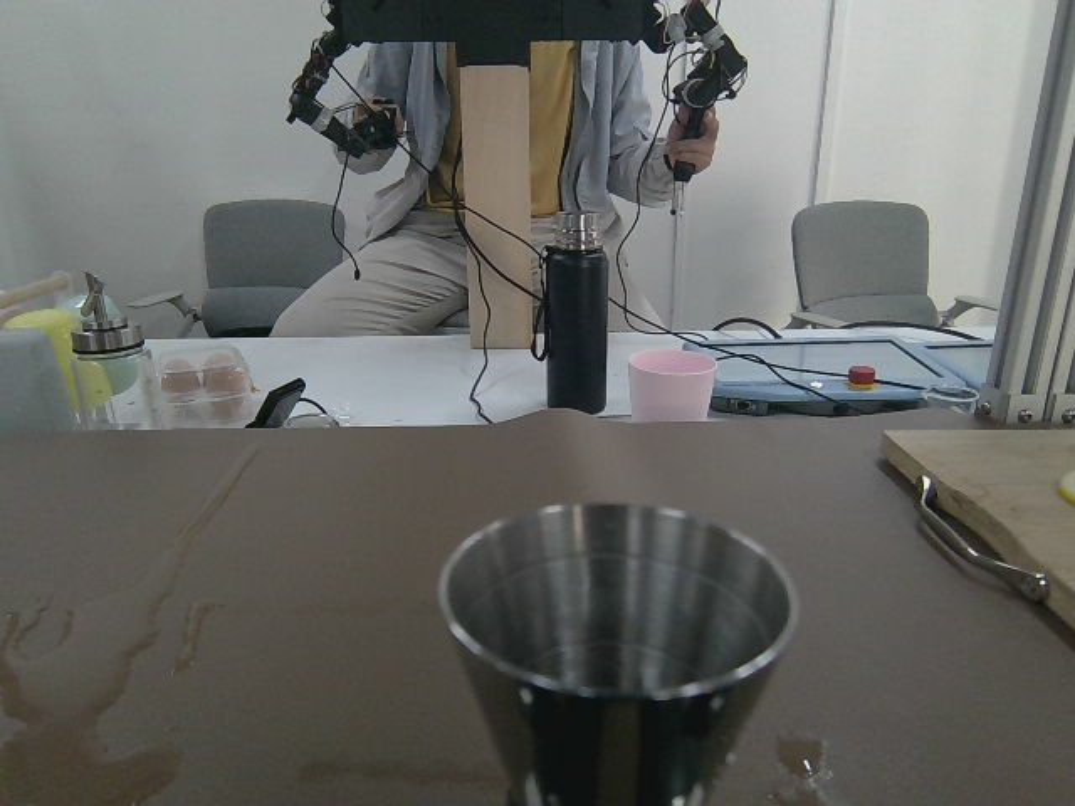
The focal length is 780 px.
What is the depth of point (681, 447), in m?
0.542
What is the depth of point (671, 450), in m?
0.535
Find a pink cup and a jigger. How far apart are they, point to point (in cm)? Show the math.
Pink cup: pixel (669, 378), depth ~ 64.1 cm
Jigger: pixel (622, 630), depth ~ 21.8 cm
Gap in the image plane ~ 12.0 cm
Depth gap = 64.1 - 21.8 = 42.3 cm
Distance = sqrt(gap in the image plane**2 + depth gap**2) = sqrt(12.0**2 + 42.3**2) = 44.0 cm
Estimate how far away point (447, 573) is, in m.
0.201
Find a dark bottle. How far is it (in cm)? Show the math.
Pixel: (576, 264)
Edges: (546, 312), (607, 312)
Size in the image = 607 - 546 = 61 px
Real size ~ 6.8 cm
Distance from the camera = focal length * real size / size in the image = 780 * 6.8 / 61 = 87.0 cm
